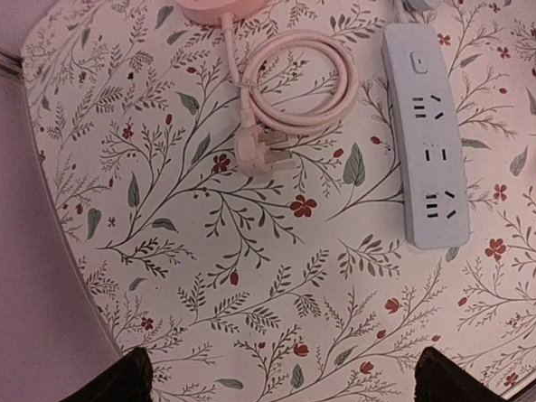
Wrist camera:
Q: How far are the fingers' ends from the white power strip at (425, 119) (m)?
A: 0.184
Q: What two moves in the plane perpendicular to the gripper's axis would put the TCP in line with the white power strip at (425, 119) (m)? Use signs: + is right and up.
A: [0.099, 0.064]
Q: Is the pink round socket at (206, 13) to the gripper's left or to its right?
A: left
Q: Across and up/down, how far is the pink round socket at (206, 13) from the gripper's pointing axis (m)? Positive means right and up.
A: [-0.069, 0.151]
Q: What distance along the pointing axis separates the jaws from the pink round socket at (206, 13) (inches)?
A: 8.6
